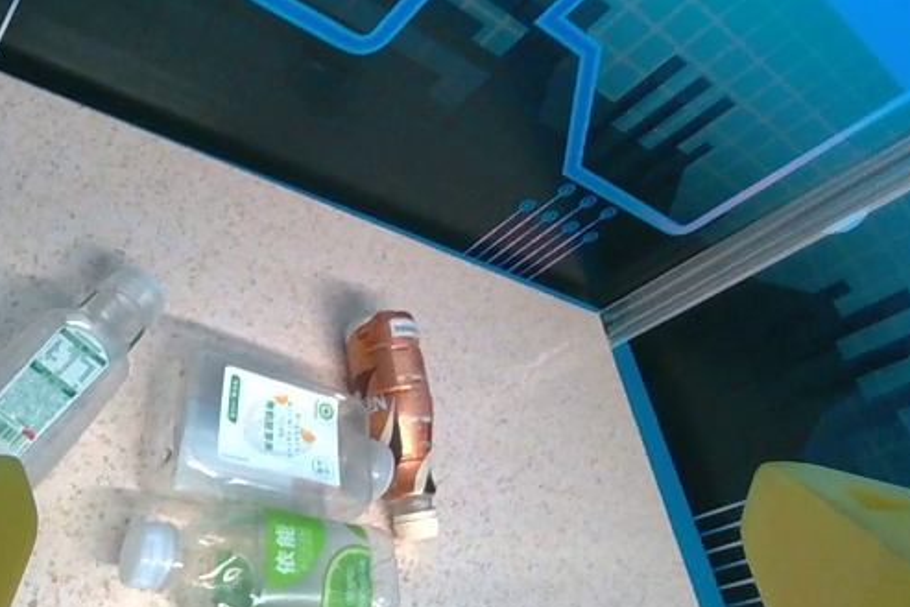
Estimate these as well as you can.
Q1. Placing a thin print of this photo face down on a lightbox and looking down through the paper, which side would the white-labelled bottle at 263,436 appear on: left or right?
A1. Right

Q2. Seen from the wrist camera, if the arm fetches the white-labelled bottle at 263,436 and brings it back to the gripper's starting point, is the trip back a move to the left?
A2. No

